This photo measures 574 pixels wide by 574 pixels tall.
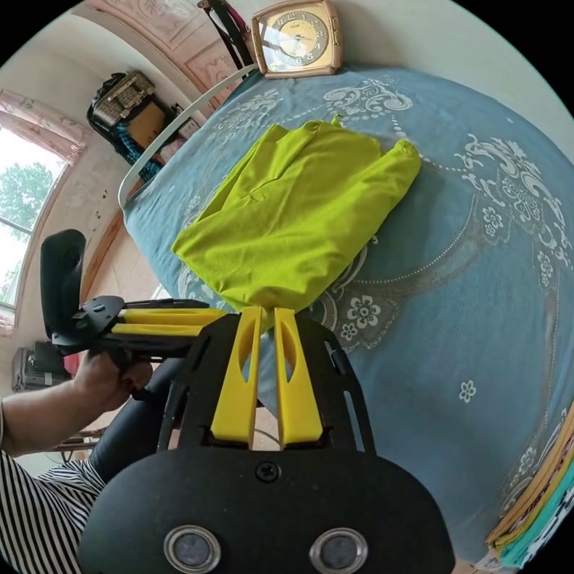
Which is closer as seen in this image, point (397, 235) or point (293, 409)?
point (293, 409)

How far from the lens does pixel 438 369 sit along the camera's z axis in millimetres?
192

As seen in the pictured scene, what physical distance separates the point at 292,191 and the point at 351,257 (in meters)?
0.15

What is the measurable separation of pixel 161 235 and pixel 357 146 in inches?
20.14

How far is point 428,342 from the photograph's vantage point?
0.21m

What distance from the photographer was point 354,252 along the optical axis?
0.824ft

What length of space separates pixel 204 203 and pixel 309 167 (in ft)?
0.91

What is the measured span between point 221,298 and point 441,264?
336mm

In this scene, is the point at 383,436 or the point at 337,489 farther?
the point at 383,436

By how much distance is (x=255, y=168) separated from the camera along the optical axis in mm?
367

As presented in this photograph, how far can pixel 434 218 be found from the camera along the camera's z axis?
25.7cm

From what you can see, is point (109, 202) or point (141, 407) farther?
point (109, 202)

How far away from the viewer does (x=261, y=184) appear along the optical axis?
34.5 centimetres

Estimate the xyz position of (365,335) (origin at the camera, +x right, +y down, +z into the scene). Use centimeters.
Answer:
(9.9, 5.8, 24.1)

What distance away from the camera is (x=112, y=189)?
1.97 meters

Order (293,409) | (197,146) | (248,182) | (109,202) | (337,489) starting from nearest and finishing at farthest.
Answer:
(337,489), (293,409), (248,182), (197,146), (109,202)

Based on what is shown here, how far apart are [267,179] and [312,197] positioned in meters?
0.10

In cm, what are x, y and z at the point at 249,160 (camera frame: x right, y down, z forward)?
(-7.2, -26.6, 38.1)

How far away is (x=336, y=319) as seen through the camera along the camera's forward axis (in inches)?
10.26

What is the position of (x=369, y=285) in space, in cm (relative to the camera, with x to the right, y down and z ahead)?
(11.0, -0.4, 26.2)

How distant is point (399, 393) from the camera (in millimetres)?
198

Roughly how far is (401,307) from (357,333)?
0.218 feet

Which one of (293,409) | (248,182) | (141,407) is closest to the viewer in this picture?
(293,409)
